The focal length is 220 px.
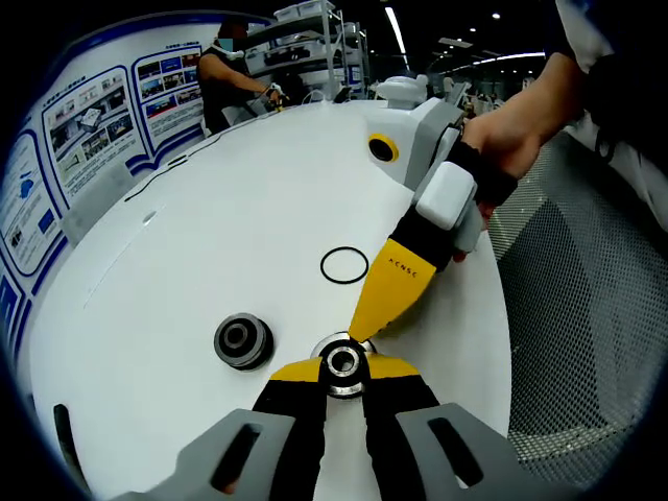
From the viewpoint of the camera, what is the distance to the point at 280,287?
19.0cm

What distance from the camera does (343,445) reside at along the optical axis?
0.098m

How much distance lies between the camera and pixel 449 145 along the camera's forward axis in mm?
108

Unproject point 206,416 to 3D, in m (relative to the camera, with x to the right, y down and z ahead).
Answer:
(-0.097, 0.117, 0.107)

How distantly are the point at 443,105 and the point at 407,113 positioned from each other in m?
0.032

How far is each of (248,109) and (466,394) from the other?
1.748m

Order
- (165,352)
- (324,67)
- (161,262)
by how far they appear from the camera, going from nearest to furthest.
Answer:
(165,352), (161,262), (324,67)

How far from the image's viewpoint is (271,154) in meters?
0.461

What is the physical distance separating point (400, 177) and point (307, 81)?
3056mm

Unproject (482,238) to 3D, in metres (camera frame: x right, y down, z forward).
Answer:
(0.161, -0.020, 0.211)

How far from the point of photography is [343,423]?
0.109m

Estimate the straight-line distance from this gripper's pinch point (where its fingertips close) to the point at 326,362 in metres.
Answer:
0.014

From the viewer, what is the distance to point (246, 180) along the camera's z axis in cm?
37.2

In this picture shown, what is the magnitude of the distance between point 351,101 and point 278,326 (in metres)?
1.482

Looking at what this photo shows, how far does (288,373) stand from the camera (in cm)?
8.9

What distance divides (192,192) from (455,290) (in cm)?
49.3

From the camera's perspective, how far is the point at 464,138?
116 mm

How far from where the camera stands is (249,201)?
1.007ft

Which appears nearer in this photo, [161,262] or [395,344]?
[395,344]

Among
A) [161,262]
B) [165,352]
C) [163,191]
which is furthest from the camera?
[163,191]

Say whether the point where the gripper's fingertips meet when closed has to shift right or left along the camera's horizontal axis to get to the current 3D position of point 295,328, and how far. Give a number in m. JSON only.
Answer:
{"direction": "left", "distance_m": 0.037}

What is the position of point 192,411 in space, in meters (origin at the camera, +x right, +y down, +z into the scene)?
(-0.111, 0.118, 0.108)

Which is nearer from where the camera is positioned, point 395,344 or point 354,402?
point 354,402

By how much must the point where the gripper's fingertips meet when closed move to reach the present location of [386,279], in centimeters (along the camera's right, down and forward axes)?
(1.9, -4.8, -1.2)

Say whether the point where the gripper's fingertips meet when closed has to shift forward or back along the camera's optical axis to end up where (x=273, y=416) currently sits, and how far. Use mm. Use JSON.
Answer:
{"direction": "back", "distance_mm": 62}

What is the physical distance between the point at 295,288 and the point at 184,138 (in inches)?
99.57
